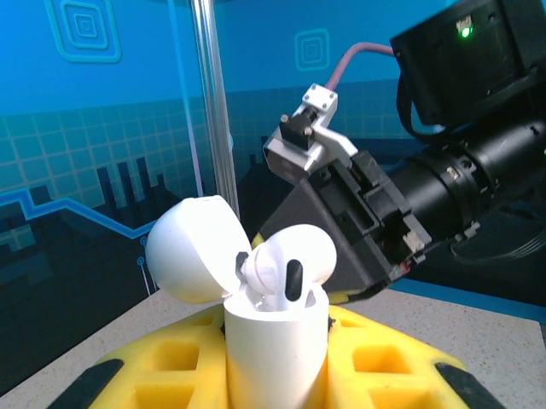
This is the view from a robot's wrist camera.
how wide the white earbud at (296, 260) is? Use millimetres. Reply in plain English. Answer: The white earbud at (296, 260) measures 14 millimetres across.
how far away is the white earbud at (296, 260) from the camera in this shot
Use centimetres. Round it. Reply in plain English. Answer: The white earbud at (296, 260) is at a depth of 7 centimetres.
